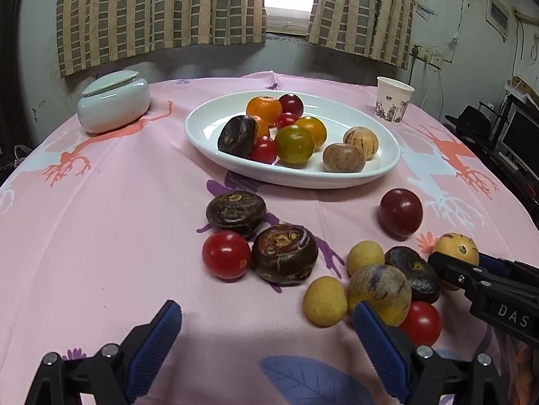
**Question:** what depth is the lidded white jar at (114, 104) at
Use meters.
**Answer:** Approximately 0.268 meters.

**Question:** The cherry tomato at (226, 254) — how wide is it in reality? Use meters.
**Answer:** Around 0.029 meters across.

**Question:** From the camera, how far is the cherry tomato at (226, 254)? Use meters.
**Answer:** Roughly 0.133 meters from the viewpoint.

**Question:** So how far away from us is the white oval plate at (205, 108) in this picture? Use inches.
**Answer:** The camera is 10.7 inches from the white oval plate at (205, 108).

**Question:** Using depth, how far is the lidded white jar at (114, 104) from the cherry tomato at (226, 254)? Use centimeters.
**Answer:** It's about 32.9 centimeters.

